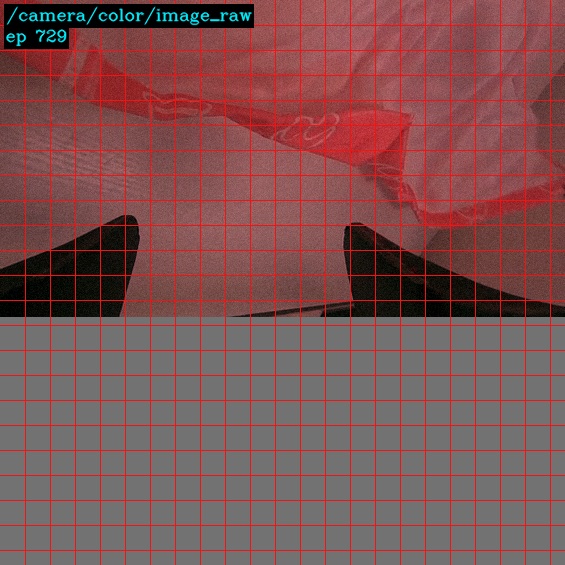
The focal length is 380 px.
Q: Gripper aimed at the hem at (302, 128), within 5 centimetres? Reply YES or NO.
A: YES
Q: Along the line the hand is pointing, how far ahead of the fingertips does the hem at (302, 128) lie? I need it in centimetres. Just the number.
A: 7.5
